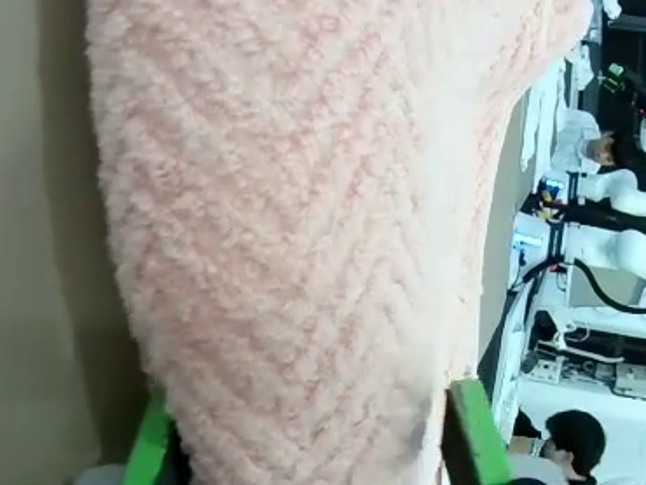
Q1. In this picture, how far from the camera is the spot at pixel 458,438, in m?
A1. 0.124 m.

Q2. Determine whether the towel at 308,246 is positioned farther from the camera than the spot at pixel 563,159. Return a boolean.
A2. False

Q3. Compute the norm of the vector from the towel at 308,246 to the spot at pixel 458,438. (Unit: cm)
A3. 5.2 cm.

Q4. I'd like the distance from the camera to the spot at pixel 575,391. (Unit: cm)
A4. 438.7 cm.

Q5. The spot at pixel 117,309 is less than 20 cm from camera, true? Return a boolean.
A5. True

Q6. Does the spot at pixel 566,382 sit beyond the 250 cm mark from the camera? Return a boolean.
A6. True

